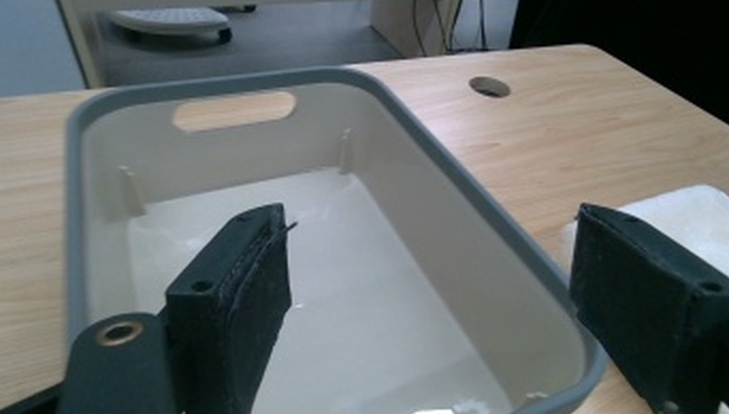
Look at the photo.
### Looking at this photo, what's the depth of pixel 84,319 in cm? Answer in JSON.
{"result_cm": 17.1}

### What depth would a depth sensor at the camera report for pixel 222,188 in cm? Answer in JSON.
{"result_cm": 35.5}

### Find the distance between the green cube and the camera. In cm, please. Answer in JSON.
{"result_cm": null}

